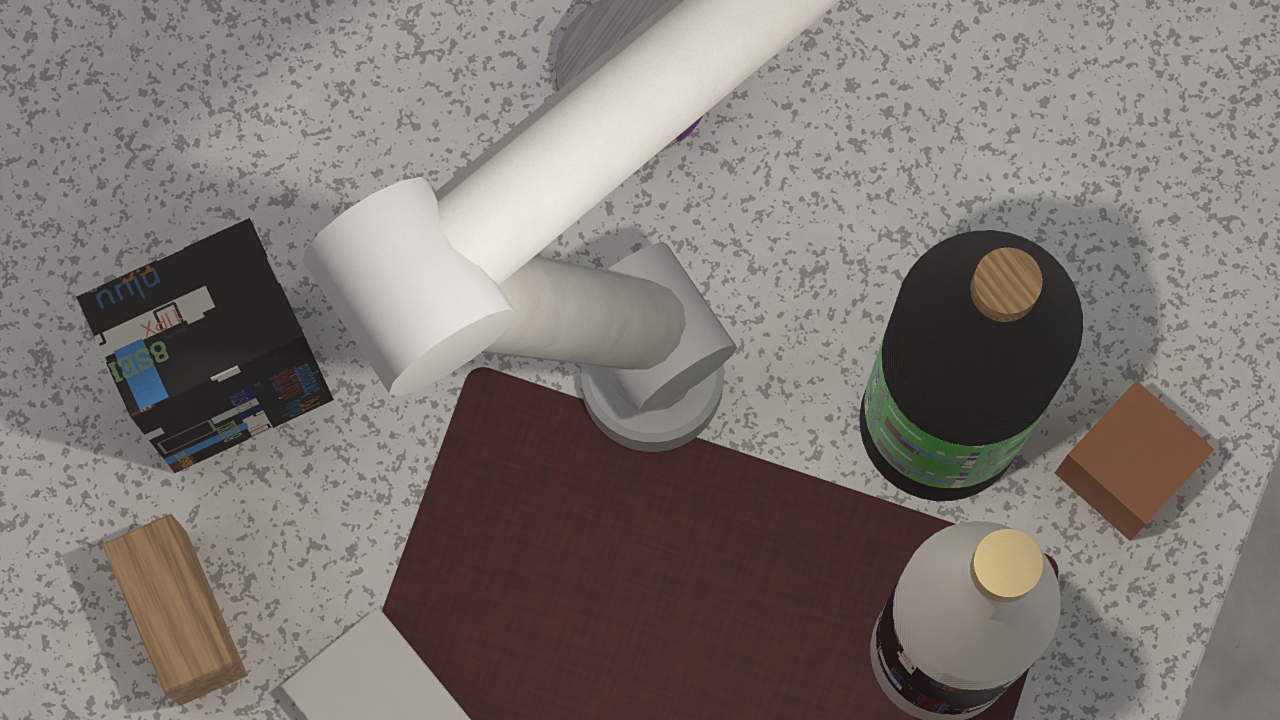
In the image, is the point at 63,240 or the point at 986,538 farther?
the point at 63,240

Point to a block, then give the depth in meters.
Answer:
(174,610), 1.603 meters

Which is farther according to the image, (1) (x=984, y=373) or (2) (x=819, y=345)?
(2) (x=819, y=345)

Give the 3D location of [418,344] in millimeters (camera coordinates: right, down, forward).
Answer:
(-83, -6, 1179)

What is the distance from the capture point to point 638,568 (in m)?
1.665

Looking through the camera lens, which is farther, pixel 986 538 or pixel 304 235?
pixel 304 235

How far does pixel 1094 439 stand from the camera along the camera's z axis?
1.627m

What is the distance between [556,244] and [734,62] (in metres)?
0.476

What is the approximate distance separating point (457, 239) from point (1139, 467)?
0.549 metres

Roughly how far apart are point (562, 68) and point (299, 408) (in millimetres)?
231

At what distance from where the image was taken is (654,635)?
1.657 metres

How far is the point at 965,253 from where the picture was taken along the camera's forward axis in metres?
1.434

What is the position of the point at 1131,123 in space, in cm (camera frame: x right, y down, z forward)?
(27.0, -13.0, 172.0)

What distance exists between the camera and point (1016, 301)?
4.522ft

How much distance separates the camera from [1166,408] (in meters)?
1.630

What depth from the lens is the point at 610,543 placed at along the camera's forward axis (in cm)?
166.8

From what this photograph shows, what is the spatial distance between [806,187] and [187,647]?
0.418 m

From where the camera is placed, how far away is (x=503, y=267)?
3.961ft
